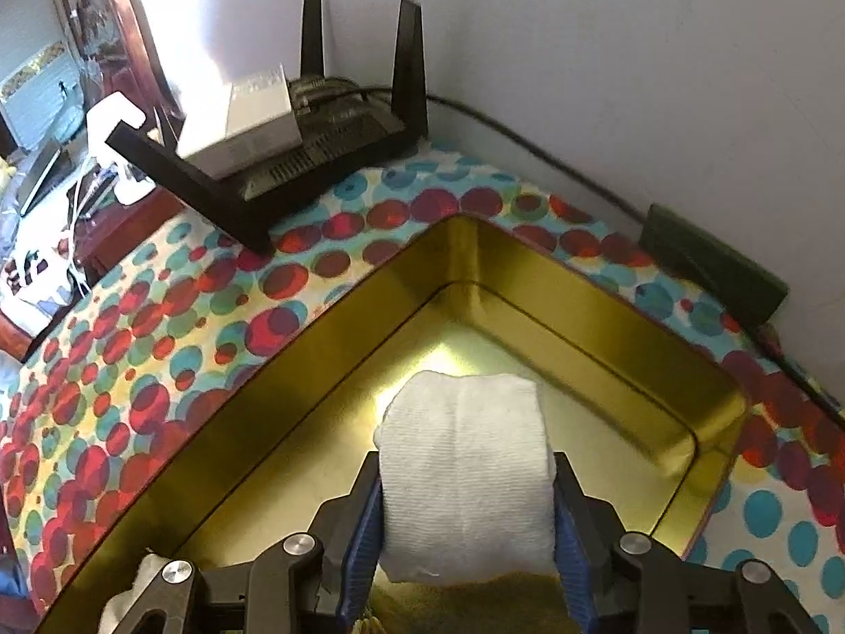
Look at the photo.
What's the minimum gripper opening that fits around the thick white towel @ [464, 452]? approximately 0.043 m
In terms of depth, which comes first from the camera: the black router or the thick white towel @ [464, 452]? the thick white towel
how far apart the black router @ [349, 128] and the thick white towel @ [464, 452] approximately 0.258 m
